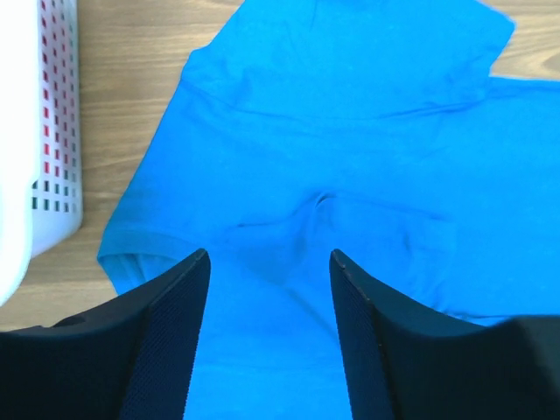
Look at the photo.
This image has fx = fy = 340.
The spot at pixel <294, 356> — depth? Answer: Somewhere near 9.4 inches.
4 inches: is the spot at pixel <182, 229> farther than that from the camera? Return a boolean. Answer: true
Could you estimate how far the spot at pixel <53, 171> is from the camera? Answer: Approximately 7.8 inches.
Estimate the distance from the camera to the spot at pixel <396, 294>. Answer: About 3.7 inches from the camera.
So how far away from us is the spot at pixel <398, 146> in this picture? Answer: Maybe 9.4 inches.
